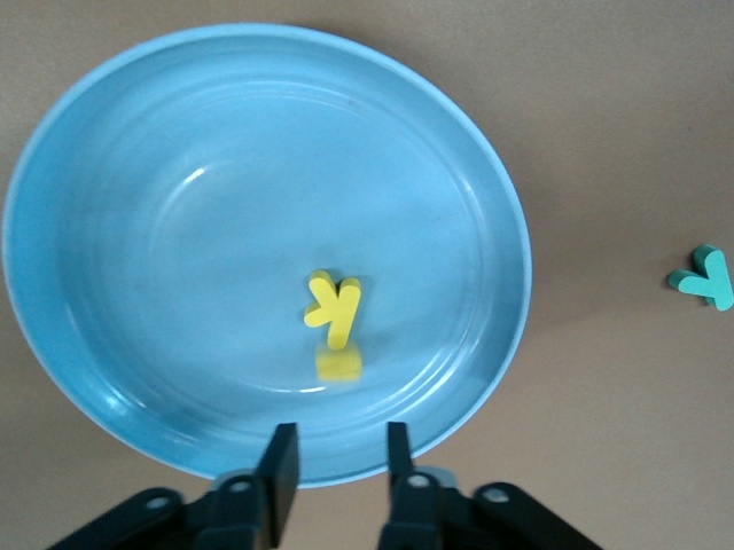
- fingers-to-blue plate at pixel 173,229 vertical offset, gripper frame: Up 0.081 metres
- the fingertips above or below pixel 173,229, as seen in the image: Below
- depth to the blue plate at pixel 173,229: 0.174 metres
